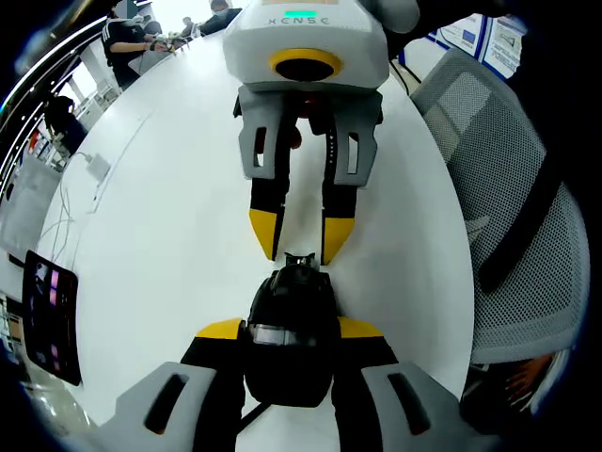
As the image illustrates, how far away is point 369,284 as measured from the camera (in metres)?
0.166

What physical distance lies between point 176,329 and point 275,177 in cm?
17.5

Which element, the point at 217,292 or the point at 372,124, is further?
the point at 217,292

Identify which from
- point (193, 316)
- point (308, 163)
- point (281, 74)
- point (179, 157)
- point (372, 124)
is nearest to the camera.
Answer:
point (281, 74)

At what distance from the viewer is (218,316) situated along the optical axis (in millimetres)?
161

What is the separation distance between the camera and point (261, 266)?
0.178 metres

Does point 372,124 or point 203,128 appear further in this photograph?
point 203,128

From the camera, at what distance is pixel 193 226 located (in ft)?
0.652

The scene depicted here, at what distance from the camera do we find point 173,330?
0.511 feet

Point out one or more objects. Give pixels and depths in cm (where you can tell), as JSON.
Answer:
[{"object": "grey mesh chair", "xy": [508, 188]}, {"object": "black tape measure", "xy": [289, 362], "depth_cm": 7.4}]

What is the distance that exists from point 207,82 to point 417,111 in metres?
0.466

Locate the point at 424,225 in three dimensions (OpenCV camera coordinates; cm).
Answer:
(14.0, -0.3, 18.2)

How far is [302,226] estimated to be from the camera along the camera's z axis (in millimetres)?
190

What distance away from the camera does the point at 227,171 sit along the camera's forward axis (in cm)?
22.3

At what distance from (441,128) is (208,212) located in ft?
1.257

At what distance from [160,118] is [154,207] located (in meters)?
0.264

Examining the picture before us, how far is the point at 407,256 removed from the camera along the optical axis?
0.172m

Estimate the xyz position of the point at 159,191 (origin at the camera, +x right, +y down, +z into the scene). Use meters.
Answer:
(-0.186, -0.051, 0.225)
